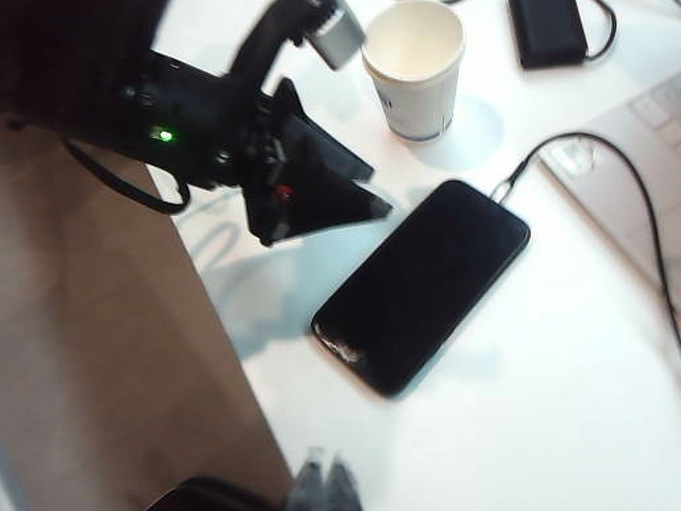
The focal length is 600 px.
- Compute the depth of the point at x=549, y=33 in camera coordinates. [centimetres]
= 48
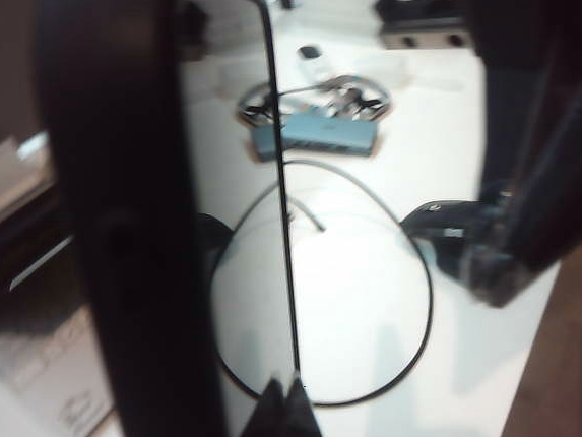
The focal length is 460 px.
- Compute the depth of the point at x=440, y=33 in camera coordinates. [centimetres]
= 16
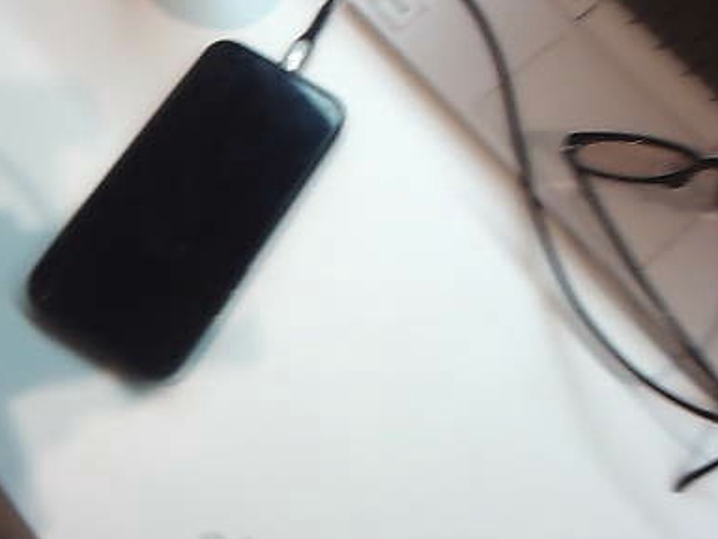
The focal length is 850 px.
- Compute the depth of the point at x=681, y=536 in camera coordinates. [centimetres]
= 39
